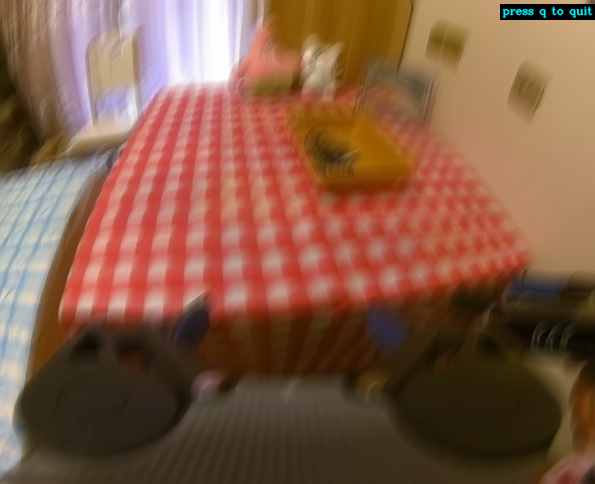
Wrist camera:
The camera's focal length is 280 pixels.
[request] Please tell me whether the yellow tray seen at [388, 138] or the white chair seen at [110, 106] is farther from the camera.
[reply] I'd go with the white chair.
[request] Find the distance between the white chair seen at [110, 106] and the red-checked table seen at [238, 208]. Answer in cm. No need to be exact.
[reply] Looks like 165 cm.
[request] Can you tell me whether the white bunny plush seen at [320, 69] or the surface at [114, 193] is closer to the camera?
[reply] The surface at [114, 193] sits closer.
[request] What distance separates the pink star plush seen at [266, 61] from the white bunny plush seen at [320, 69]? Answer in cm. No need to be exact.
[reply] Close to 17 cm.
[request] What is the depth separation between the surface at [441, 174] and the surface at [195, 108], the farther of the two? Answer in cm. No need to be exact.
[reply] Approximately 9 cm.
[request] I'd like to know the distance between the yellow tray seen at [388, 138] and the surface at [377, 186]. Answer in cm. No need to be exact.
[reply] 12 cm or so.
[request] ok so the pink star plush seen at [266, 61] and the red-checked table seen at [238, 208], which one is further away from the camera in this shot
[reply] It's the pink star plush.
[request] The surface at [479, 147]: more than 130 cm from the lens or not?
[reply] No
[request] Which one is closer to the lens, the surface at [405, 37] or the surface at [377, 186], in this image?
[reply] It's the surface at [377, 186].
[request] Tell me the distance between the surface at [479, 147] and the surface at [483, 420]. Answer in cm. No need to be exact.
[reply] Roughly 71 cm.
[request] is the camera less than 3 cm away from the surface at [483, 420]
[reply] No
